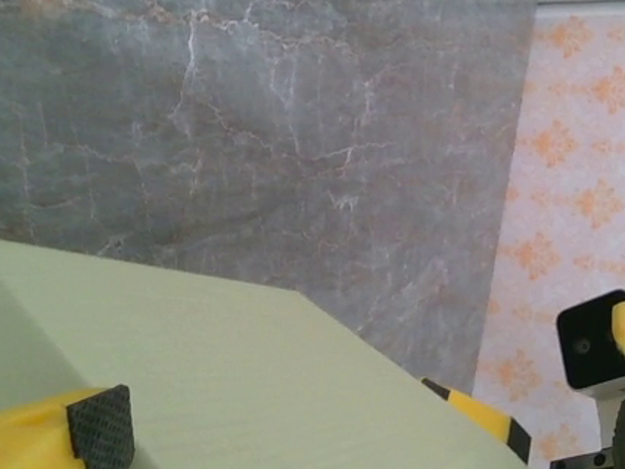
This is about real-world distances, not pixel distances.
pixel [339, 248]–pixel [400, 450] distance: 0.216 m
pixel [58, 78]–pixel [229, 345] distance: 0.106 m
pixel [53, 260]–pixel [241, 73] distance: 0.139 m
